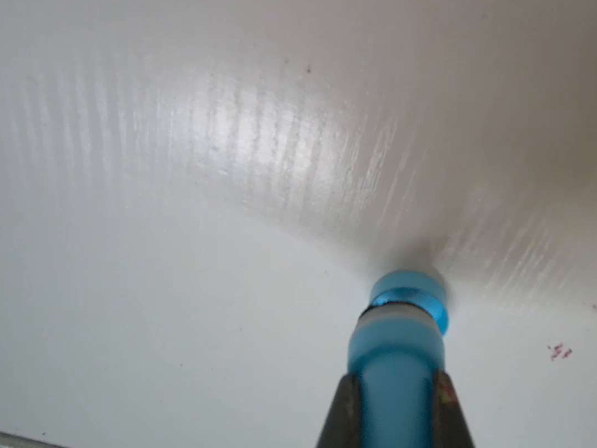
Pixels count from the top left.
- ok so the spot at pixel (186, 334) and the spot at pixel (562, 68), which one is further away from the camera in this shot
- The spot at pixel (186, 334)
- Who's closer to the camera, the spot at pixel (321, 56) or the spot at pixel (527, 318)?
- The spot at pixel (321, 56)
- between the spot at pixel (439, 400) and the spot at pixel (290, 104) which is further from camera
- The spot at pixel (290, 104)
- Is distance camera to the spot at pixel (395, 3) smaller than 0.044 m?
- No
